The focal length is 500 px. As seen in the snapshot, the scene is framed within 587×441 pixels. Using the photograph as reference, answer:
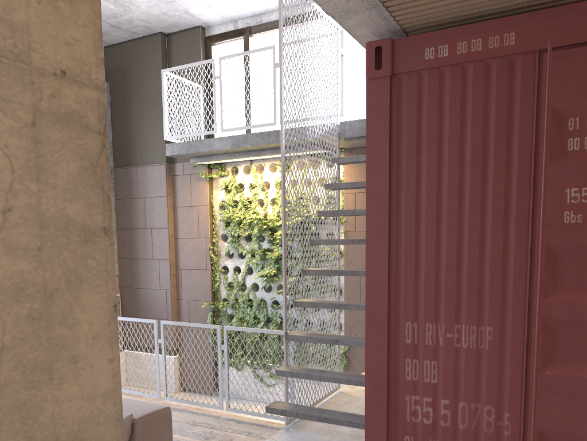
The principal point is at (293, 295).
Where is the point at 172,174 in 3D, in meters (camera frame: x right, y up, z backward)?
(-1.96, 1.97, -8.11)

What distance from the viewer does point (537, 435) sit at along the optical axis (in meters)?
3.07

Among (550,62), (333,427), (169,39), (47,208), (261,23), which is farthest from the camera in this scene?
(169,39)

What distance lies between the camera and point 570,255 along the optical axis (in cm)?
291

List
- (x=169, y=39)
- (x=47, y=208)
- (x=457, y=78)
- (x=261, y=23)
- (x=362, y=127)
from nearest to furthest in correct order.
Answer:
(x=47, y=208), (x=457, y=78), (x=362, y=127), (x=261, y=23), (x=169, y=39)

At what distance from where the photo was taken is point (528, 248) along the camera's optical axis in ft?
9.90

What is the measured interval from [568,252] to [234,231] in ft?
18.2

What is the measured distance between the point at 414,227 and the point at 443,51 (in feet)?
3.56

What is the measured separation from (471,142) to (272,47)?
153 inches

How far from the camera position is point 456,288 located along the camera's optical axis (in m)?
3.24

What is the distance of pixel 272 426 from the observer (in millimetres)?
5192

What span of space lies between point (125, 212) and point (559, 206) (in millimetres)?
7188

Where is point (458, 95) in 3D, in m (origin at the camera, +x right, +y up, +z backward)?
(1.02, 1.24, -3.10)

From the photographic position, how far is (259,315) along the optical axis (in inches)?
305

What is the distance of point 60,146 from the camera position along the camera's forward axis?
108cm

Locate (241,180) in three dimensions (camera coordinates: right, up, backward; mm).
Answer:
(-801, 1764, -7673)

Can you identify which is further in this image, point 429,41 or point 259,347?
point 259,347

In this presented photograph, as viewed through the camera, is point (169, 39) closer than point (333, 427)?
No

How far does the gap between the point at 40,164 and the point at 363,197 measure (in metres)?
5.84

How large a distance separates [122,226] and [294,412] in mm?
5612

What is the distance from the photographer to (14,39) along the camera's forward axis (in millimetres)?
978

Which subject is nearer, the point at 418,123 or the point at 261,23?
the point at 418,123

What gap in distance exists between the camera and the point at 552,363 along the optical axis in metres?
3.00
